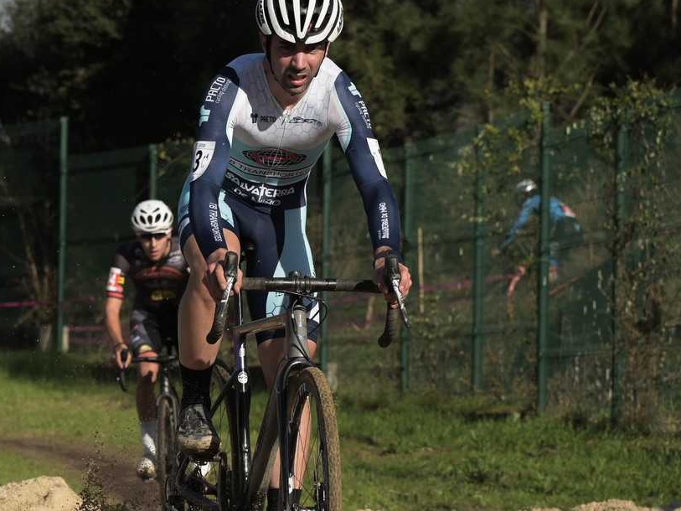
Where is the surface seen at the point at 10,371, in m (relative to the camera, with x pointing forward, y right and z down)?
(22.87, -4.65, 1.63)

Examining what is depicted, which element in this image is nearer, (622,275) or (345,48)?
(622,275)

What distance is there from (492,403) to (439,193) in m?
2.45

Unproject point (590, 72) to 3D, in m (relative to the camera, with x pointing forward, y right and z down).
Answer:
(27.71, 4.19, -3.07)

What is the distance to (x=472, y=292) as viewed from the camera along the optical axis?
1621 centimetres

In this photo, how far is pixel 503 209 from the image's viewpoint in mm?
15904

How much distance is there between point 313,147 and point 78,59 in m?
28.0

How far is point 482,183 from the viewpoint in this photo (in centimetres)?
1606

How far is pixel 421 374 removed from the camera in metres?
17.3

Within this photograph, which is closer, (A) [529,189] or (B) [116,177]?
(A) [529,189]

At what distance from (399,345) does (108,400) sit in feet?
12.1

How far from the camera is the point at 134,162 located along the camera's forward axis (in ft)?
76.1

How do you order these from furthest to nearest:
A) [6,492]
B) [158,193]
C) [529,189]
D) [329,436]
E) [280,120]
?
[158,193] > [529,189] > [6,492] > [280,120] > [329,436]

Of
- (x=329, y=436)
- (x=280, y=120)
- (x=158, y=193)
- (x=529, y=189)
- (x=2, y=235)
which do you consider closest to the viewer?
(x=329, y=436)

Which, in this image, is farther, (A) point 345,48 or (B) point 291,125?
(A) point 345,48

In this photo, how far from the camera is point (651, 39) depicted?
28842 millimetres

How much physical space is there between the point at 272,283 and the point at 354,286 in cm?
29

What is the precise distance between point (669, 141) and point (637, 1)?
15.9 m

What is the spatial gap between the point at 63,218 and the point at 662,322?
13163mm

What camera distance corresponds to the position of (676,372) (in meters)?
13.0

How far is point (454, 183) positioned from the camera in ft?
54.7

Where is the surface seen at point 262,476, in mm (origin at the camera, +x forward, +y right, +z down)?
(6066, -289, 818)

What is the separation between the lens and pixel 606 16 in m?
28.5
